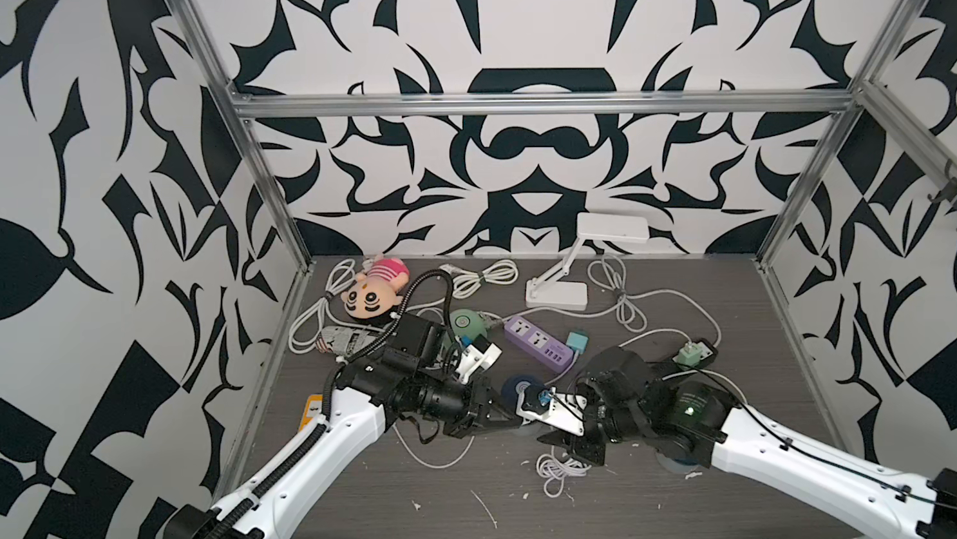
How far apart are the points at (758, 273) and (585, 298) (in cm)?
46.6
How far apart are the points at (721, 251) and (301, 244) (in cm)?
105.9
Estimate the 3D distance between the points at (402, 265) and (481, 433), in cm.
55.8
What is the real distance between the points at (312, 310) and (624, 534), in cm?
79.2
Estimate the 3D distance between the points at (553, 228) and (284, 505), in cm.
89.5
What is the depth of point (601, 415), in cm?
62.4
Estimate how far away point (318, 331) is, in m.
1.061
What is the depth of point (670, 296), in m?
1.109
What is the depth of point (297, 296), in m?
1.207
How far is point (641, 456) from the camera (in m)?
0.905
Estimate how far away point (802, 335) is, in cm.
113.4
